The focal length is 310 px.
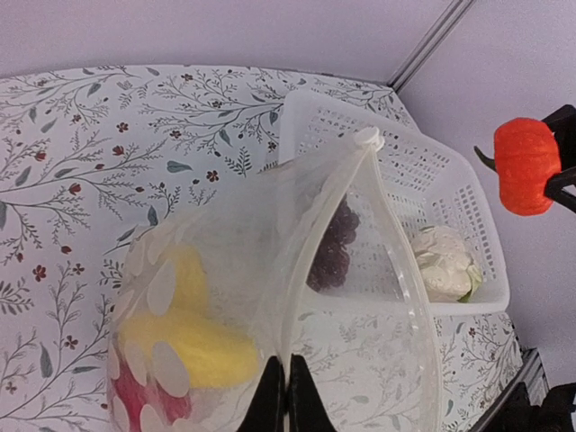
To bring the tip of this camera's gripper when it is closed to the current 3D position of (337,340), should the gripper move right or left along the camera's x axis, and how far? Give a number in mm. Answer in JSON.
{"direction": "right", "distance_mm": 59}

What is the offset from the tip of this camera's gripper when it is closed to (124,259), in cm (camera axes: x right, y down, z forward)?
(-16.7, -0.2, 19.3)

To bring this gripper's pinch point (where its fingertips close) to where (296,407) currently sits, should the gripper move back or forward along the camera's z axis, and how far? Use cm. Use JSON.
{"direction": "back", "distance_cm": 2.9}

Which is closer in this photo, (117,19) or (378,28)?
(117,19)

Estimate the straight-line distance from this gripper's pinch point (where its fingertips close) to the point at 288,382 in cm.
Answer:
1.3

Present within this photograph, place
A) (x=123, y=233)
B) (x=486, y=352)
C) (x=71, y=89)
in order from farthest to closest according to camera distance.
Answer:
1. (x=486, y=352)
2. (x=71, y=89)
3. (x=123, y=233)

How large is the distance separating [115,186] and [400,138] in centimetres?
38.2

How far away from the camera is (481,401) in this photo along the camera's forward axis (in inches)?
14.32

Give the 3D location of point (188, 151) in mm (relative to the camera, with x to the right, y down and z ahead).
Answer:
(-125, -78, 378)

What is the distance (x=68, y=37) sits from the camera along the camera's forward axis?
12.79 inches

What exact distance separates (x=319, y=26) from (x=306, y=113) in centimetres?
25.4

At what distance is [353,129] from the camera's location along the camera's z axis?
402 millimetres

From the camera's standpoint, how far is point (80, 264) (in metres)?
0.265

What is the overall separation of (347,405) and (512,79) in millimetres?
644

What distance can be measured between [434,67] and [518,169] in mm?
572

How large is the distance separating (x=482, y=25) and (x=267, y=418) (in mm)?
756

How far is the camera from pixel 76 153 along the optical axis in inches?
12.34

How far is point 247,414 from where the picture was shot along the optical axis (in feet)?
0.203

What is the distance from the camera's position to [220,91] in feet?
1.481

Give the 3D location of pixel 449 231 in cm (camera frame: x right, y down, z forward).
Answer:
(23.5, 2.8, 39.6)

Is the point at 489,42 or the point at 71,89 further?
the point at 489,42

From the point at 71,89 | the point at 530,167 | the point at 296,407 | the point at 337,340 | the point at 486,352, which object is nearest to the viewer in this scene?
the point at 296,407

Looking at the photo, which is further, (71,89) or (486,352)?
(486,352)

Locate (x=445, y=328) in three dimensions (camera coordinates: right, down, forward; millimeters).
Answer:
(247, 178, 405)

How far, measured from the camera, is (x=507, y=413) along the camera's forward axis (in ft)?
1.160

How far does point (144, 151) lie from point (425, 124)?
628 mm

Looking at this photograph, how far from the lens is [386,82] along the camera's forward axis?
70.8cm
